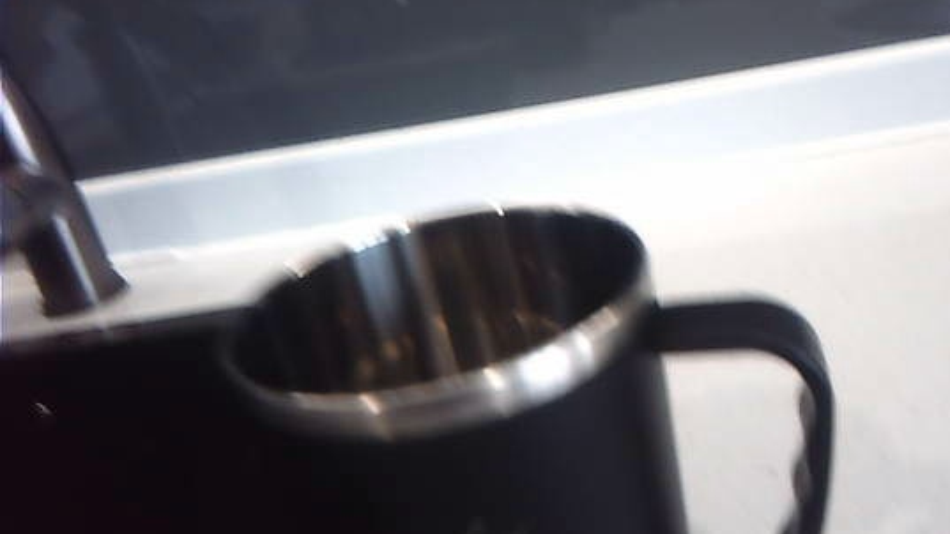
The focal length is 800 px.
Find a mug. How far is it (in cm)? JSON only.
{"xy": [513, 402], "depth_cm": 12.5}
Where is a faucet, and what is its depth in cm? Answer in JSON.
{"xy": [48, 225], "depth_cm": 46.4}
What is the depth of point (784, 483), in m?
0.25
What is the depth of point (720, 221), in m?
0.45
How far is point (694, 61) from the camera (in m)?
0.53
